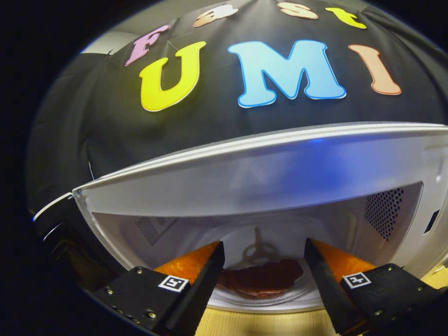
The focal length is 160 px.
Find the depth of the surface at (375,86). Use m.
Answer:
Around 0.292 m.
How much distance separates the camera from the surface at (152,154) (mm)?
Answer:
I'd say 556 mm.
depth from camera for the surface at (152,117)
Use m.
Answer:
Depth: 0.534 m.
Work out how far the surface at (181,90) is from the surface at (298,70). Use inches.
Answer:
Best guess: 15.0 in.
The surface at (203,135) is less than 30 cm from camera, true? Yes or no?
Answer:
no
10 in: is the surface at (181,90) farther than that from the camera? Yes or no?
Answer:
yes
